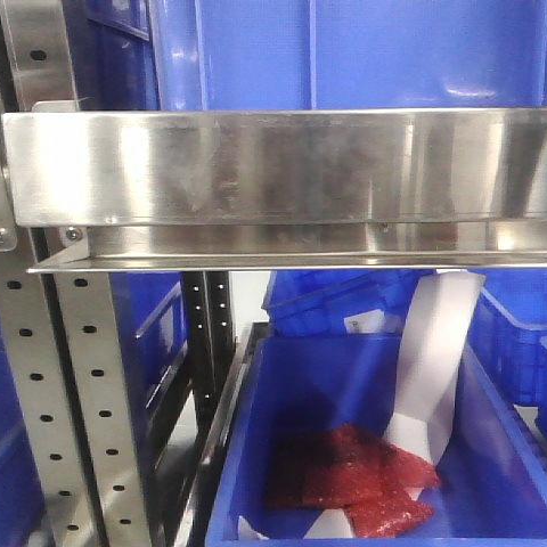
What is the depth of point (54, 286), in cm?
52.1
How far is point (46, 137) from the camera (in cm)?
34.2
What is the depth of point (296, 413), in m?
0.994
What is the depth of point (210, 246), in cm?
38.9
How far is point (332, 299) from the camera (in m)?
0.982
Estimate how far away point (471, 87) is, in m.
0.347
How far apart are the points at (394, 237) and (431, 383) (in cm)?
59.8
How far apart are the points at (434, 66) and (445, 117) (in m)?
0.034
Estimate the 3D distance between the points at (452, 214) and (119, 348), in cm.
35.6
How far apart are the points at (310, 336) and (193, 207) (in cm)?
68.3
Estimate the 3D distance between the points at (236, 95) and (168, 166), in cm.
6.2
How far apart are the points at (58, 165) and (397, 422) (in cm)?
76.9
